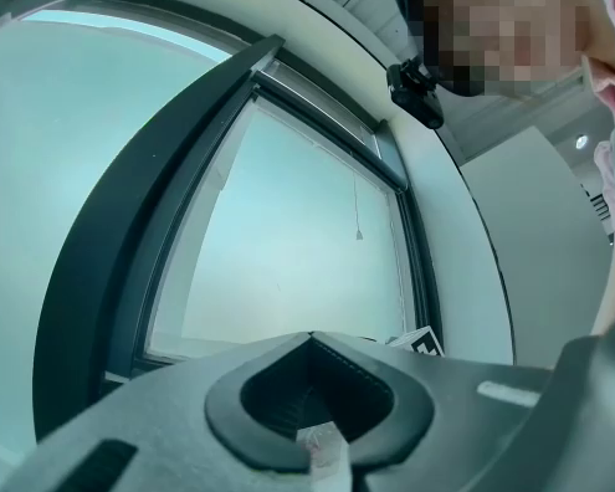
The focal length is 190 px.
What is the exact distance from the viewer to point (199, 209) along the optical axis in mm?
354

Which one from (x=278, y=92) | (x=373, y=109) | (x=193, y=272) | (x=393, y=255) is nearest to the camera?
(x=193, y=272)

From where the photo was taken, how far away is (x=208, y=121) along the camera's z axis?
32.4 cm

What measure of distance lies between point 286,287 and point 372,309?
0.31 m

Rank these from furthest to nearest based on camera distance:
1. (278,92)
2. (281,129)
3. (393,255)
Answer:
1. (393,255)
2. (281,129)
3. (278,92)

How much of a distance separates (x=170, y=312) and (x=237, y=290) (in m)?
0.13

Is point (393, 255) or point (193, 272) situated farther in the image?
point (393, 255)

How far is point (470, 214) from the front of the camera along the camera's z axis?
62.7 centimetres

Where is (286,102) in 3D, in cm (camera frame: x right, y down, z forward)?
(-7.0, -47.9, 53.3)

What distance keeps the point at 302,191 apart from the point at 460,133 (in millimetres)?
1865

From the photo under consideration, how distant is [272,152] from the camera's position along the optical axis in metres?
0.54

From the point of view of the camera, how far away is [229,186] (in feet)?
1.35

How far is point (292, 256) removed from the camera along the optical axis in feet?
1.50

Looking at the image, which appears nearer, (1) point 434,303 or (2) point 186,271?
(2) point 186,271

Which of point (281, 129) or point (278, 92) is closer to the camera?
point (278, 92)

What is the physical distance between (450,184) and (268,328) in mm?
937

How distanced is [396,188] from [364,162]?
0.24 metres

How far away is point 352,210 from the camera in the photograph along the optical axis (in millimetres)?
676

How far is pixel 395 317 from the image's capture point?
0.63 metres

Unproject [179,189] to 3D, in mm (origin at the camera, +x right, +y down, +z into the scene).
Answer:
(-207, -91, 262)

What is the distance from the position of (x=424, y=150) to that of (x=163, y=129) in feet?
3.75

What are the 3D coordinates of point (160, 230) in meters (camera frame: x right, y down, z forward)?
(-0.211, -0.022, 0.230)

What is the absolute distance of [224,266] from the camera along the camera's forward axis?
1.159 ft
